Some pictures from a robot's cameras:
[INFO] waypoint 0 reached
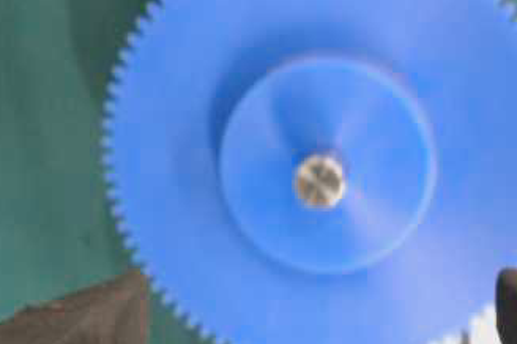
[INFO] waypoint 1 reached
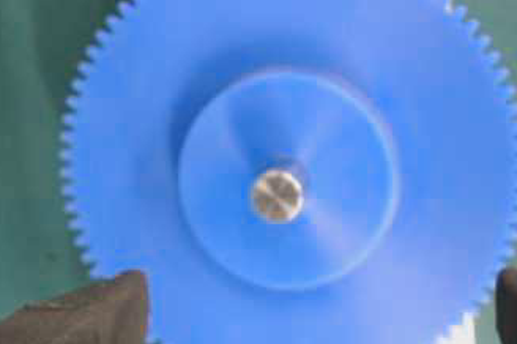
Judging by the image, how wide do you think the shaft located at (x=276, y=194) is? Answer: Around 12 millimetres.
